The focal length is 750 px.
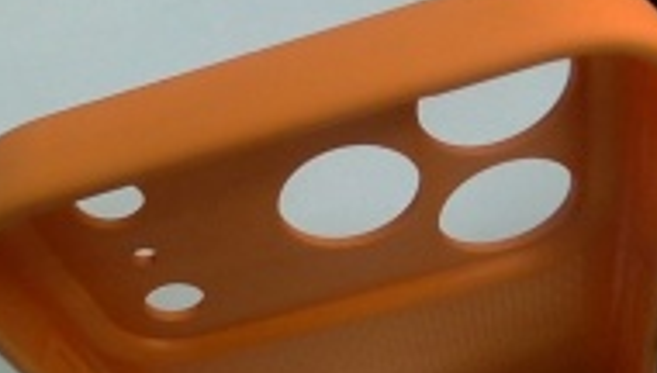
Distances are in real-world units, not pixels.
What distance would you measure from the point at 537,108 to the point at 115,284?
0.30 meters

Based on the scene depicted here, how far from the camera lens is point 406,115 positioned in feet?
0.26

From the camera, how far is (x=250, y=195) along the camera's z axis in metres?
0.09

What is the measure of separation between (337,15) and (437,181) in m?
0.29

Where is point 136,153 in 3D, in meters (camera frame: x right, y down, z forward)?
(-0.018, -0.003, 0.068)

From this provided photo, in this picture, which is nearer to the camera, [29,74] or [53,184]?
[53,184]

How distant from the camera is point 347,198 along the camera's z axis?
0.954 ft

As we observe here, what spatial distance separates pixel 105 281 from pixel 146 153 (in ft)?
0.10

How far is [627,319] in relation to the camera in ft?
0.36

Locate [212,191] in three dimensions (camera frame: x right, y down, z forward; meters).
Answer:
(-0.013, 0.001, 0.084)

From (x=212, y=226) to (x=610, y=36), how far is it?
0.05 m

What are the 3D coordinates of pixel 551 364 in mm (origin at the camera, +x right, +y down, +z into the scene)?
(34, 27, 119)

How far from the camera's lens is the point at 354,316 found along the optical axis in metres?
0.10

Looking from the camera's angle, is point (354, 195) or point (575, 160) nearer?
point (575, 160)

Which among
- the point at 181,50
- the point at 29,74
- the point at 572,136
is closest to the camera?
the point at 572,136

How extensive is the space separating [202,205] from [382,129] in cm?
2.2

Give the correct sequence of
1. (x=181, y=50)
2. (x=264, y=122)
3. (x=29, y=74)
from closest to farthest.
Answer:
(x=264, y=122) → (x=29, y=74) → (x=181, y=50)

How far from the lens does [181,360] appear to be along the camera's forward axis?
0.10 m

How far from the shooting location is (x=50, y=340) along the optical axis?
0.290 ft

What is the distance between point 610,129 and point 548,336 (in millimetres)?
38

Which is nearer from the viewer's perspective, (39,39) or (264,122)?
(264,122)

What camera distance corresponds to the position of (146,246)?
8.9 centimetres

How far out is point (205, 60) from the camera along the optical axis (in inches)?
12.58
